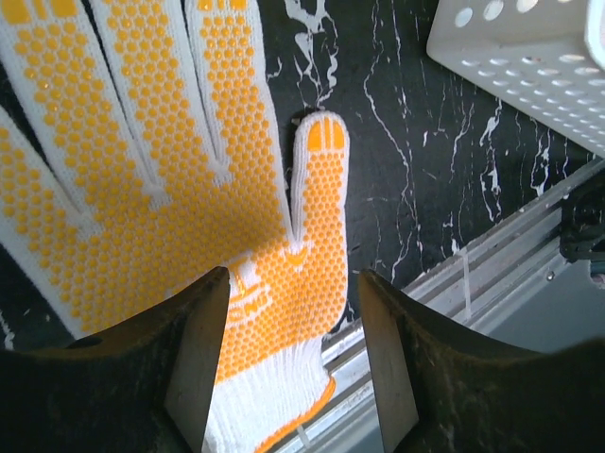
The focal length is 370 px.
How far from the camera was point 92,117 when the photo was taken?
12.5 centimetres

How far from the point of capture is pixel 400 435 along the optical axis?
90mm

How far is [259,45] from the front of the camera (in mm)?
147

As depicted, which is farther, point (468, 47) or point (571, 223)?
point (571, 223)

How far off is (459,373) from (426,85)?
0.19 m

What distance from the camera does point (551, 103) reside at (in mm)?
210

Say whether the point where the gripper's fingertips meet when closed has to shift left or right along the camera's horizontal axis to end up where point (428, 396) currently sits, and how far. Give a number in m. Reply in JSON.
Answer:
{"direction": "right", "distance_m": 0.026}

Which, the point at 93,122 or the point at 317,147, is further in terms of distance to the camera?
the point at 317,147

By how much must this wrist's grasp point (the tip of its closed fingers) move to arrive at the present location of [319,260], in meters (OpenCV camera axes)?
(0.013, -0.003, 0.038)

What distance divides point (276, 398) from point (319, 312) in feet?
0.19

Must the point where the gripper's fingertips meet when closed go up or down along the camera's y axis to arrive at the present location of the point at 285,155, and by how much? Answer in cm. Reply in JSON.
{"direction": "up", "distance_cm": 5.3}

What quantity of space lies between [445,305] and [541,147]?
0.14 metres

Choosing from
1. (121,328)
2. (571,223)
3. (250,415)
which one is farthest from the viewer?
(571,223)

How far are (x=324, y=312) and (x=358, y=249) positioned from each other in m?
0.04

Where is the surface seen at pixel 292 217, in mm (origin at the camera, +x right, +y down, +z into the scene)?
(-1, -6, 180)

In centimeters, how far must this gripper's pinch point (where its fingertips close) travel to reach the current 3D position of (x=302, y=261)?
3.6

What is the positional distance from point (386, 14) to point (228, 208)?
0.401 ft

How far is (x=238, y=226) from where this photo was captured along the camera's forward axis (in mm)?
163

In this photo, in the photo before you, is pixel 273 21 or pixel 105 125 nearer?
pixel 105 125

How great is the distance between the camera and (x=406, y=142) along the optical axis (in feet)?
0.68

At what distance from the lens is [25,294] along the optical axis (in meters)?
0.13

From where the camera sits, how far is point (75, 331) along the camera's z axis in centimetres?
13.9

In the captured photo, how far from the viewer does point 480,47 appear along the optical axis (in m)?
0.17

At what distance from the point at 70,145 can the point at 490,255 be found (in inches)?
11.14

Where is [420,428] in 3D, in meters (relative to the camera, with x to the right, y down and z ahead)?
(0.026, 0.041, 0.076)

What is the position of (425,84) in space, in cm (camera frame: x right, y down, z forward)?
(7.2, -8.1, 20.4)

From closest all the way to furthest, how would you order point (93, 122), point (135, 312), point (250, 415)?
point (93, 122), point (135, 312), point (250, 415)
